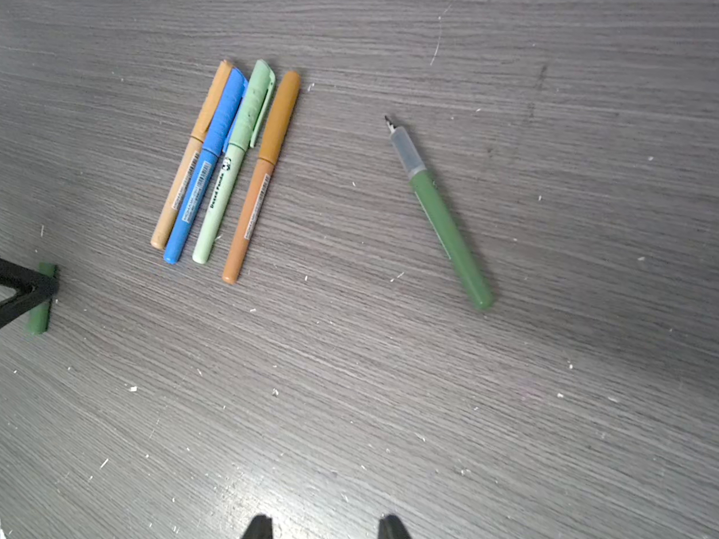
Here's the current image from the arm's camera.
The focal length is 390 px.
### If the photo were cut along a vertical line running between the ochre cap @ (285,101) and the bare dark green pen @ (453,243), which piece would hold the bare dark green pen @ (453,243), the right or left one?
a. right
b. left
a. right

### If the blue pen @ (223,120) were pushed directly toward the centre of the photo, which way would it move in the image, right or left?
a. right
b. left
a. right

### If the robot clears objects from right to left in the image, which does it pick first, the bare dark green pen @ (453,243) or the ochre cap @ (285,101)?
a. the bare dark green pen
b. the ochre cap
a. the bare dark green pen

